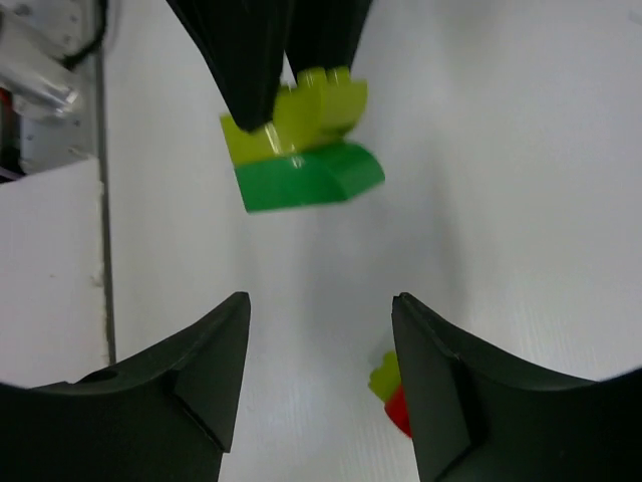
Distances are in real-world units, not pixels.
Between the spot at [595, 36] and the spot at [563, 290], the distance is 192 mm.
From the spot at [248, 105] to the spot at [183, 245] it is 251 mm.
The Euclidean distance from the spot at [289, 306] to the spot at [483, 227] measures 162 mm.
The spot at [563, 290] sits 275 mm from the camera.
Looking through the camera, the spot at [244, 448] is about 315 mm away.
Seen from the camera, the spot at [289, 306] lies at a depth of 321 mm.
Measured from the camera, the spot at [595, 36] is 293 mm away.
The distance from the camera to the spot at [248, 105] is 129 mm.
